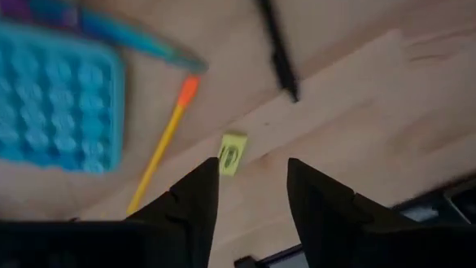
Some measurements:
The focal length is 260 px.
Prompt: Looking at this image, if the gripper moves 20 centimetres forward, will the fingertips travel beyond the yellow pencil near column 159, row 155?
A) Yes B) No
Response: A) Yes

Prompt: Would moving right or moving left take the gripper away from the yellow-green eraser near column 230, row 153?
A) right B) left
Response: A) right

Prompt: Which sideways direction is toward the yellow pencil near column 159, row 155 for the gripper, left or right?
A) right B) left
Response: B) left

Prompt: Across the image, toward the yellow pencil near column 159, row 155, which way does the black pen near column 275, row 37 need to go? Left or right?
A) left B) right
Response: A) left

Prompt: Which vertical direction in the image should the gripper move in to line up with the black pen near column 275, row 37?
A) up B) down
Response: A) up

